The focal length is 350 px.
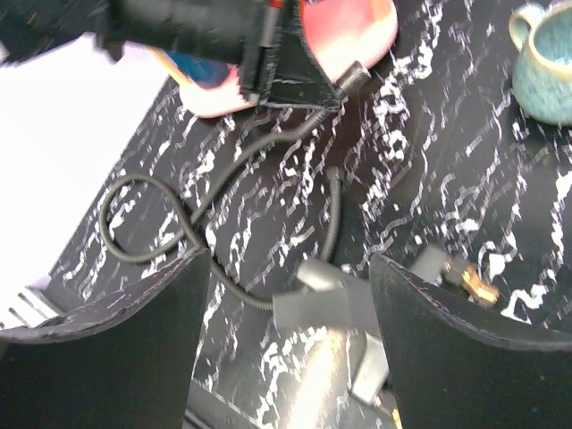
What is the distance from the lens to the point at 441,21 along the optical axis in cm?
50.5

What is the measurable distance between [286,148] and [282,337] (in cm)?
27.1

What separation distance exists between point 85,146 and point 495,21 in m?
0.72

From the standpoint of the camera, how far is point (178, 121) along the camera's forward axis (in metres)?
0.67

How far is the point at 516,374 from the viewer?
51 millimetres

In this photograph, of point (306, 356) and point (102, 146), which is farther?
point (102, 146)

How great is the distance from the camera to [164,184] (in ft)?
2.00

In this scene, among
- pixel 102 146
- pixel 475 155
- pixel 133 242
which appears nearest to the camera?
pixel 475 155

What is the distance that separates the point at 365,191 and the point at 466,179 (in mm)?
118

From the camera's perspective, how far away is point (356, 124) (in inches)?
19.43

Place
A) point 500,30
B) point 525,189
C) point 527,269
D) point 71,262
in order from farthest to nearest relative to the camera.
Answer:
point 71,262 > point 500,30 > point 525,189 > point 527,269

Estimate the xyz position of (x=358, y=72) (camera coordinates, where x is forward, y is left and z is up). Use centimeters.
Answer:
(33.7, -6.7, 14.1)

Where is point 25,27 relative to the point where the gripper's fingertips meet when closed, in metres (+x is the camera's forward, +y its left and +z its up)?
(0.057, 0.155, 0.133)

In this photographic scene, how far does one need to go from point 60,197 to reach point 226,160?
35.3 centimetres

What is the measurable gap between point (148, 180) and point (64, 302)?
10.03 inches

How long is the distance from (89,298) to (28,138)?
29.7cm

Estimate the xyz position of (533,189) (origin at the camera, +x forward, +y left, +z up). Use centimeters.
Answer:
(36.5, -25.7, 3.0)

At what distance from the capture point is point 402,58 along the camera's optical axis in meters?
0.51

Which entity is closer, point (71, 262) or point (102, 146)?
point (71, 262)

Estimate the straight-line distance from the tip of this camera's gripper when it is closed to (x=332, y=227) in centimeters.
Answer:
29.4

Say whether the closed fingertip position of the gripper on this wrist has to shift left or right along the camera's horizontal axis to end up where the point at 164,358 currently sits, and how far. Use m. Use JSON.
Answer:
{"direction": "left", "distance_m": 0.035}

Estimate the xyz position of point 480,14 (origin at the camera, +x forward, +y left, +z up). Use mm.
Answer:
(482, -266, 284)

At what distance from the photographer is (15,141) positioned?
58.5 cm

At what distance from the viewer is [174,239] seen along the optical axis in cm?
53.8

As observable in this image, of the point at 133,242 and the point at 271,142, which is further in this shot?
the point at 133,242

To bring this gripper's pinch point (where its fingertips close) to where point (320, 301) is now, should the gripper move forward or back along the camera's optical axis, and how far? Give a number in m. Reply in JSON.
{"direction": "forward", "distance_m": 0.132}

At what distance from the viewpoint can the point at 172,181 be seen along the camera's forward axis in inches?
23.85
